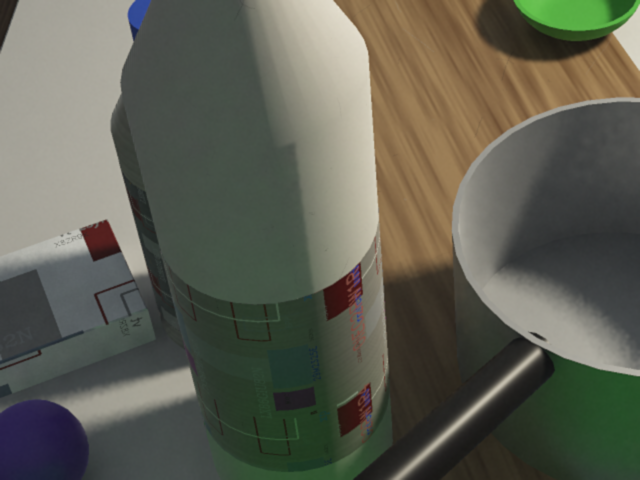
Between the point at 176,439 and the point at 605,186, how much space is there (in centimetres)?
25.6

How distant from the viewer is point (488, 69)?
2.622 ft

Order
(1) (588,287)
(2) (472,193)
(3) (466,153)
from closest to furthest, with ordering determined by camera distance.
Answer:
(2) (472,193)
(1) (588,287)
(3) (466,153)

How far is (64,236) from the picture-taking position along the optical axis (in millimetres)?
694

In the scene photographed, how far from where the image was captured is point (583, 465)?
0.579m

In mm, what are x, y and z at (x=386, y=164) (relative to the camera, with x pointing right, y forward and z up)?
(39, 749, 44)

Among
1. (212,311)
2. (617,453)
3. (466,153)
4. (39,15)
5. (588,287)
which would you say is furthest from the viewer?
(39,15)

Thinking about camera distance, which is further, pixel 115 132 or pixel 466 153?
pixel 466 153

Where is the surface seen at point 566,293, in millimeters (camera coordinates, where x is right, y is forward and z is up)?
(128, 668, -28)

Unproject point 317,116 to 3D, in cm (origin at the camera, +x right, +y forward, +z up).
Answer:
(-0.1, 42.7, 4.1)

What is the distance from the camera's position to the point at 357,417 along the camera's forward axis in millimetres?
555

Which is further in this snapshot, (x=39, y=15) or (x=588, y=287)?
(x=39, y=15)

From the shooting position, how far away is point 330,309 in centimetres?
49.4

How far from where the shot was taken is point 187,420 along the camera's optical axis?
63.8cm

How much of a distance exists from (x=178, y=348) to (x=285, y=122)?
0.889 feet

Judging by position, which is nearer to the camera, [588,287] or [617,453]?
[617,453]

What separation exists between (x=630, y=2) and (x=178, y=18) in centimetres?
46.8

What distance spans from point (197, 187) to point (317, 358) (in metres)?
0.104

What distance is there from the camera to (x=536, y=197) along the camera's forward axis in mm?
664

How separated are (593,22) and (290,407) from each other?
399 mm

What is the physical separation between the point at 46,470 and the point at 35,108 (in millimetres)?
301

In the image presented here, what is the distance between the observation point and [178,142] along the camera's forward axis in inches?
16.86

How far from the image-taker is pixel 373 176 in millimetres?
482
